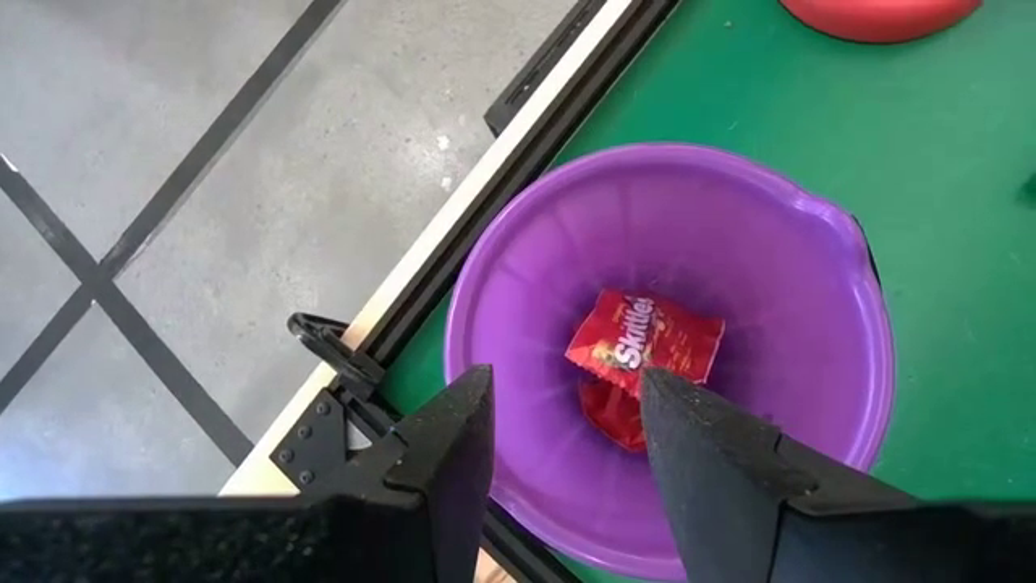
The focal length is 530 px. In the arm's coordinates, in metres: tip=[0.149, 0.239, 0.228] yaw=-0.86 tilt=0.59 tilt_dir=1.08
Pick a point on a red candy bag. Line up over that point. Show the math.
Red candy bag: at (638, 332)
Where the gripper would land: (623, 395)
Offset right in the picture ≈ 0.010 m
Offset up in the picture ≈ 0.033 m
Picture right, in the arm's axes = (cos(yaw), sin(yaw)) = (cos(-0.86), sin(-0.86)) = (0.652, -0.758)
Picture up, in the arm's axes = (-sin(yaw), cos(yaw)) = (0.758, 0.652)
Move = offset right * picture right + offset up * picture up = 0.010 * (0.652, -0.758) + 0.033 * (0.758, 0.652) = (0.032, 0.014) m
Goal = tip + move = (0.149, 0.239) + (0.032, 0.014) = (0.181, 0.253) m
Length of the move = sqrt(0.032^2 + 0.014^2) = 0.035 m
Lined up already (within 0.02 m)? 0.035 >= 0.02, so no
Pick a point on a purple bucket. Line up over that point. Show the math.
Purple bucket: at (667, 219)
Where the gripper would land: (623, 395)
Offset right in the picture ≈ 0.027 m
Offset up in the picture ≈ 0.081 m
Picture right, in the arm's axes = (cos(yaw), sin(yaw)) = (cos(-0.86), sin(-0.86)) = (0.652, -0.758)
Picture up, in the arm's axes = (-sin(yaw), cos(yaw)) = (0.758, 0.652)
Move = offset right * picture right + offset up * picture up = 0.027 * (0.652, -0.758) + 0.081 * (0.758, 0.652) = (0.079, 0.032) m
Goal = tip + move = (0.149, 0.239) + (0.079, 0.032) = (0.228, 0.271) m
Length of the move = sqrt(0.079^2 + 0.032^2) = 0.085 m
Lined up already (within 0.02 m)? 0.085 >= 0.02, so no
